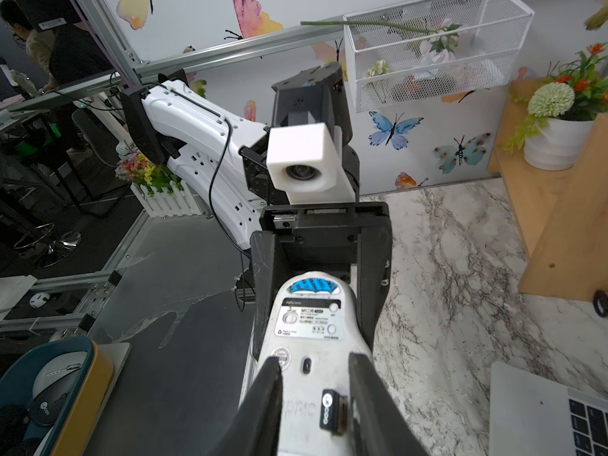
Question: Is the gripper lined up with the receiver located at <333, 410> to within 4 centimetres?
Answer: yes

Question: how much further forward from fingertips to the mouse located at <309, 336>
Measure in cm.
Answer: roughly 3.8 centimetres

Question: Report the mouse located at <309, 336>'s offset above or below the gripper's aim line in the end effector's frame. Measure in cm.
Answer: down: 2.5 centimetres

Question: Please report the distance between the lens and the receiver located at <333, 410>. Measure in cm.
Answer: roughly 11.0 centimetres

